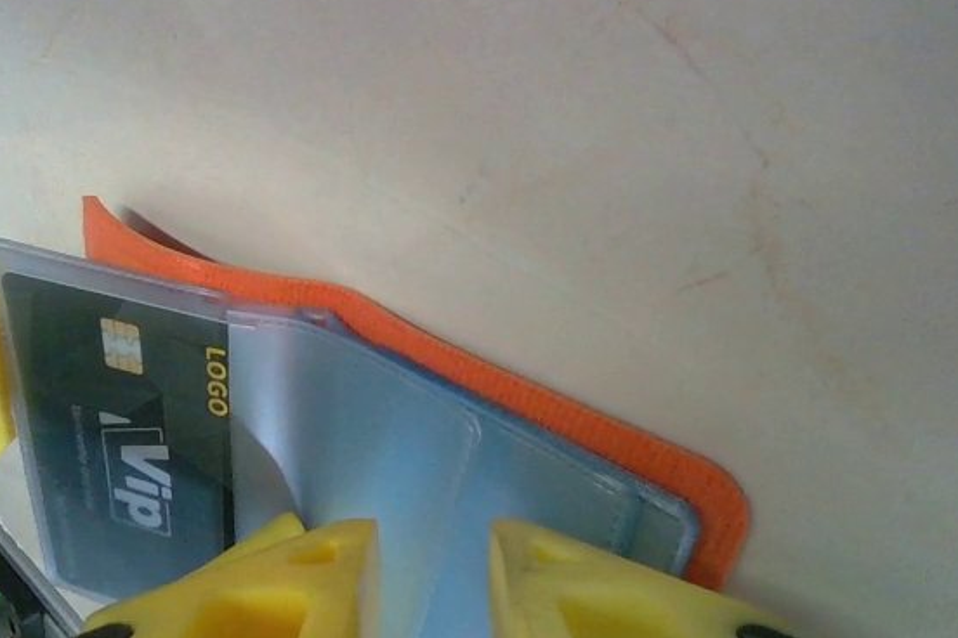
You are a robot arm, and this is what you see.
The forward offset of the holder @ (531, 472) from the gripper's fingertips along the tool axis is 0.4 in.
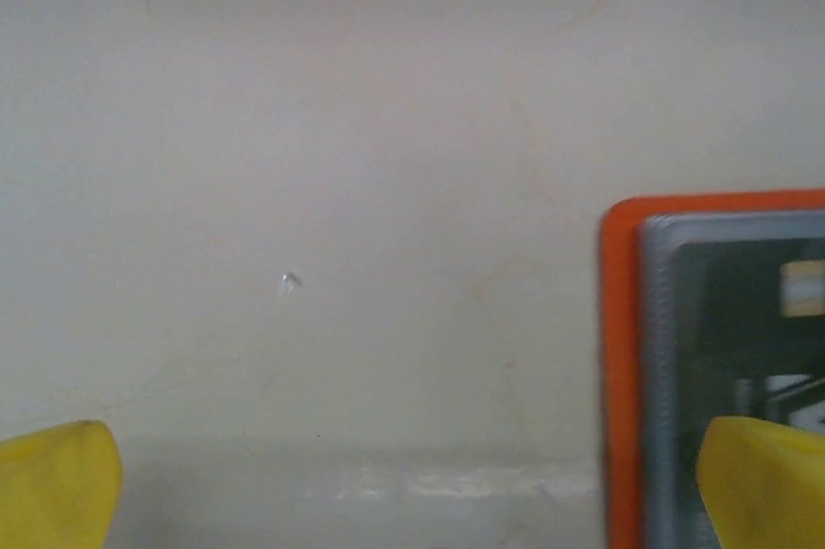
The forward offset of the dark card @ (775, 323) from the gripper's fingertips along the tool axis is 1.2 in.
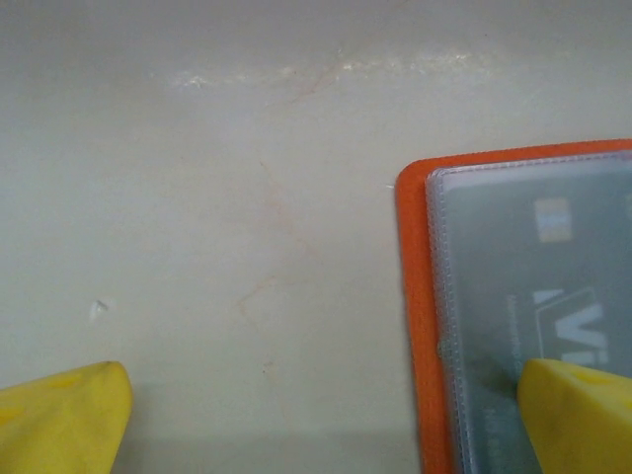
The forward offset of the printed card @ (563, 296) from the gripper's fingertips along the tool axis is 0.6 in.
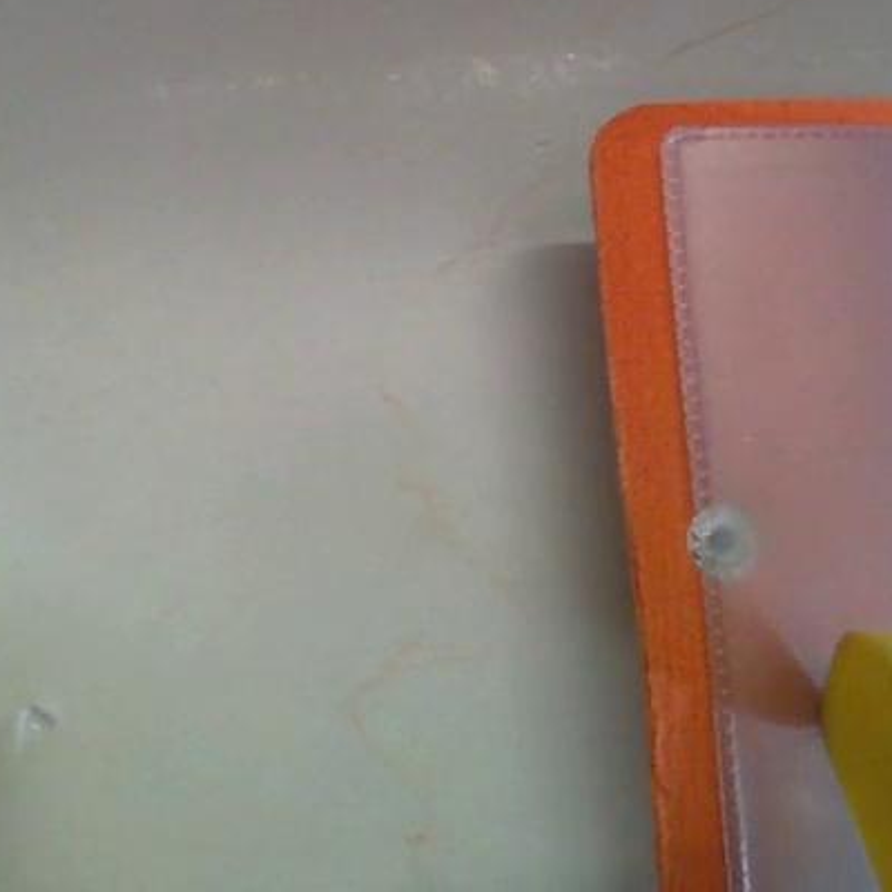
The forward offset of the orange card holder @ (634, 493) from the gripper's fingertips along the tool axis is 0.5 in.
